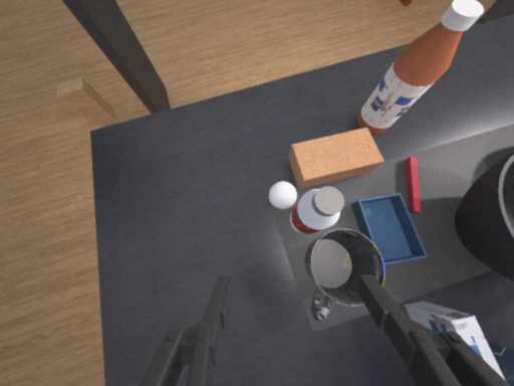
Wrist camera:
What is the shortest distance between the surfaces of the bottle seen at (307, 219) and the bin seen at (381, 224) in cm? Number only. 5.4
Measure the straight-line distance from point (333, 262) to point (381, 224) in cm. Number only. 9.9
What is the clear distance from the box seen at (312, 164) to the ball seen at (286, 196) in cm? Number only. 1.3
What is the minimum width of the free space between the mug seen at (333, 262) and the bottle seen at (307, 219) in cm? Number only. 0.5
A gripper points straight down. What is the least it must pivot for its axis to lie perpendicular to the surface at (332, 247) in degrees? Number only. 1
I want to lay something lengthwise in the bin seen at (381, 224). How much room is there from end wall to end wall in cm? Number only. 8.8
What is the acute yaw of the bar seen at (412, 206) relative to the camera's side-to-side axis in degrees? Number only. 80
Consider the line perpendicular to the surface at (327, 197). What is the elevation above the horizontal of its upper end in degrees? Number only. 90
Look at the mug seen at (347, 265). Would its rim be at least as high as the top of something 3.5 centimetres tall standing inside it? yes
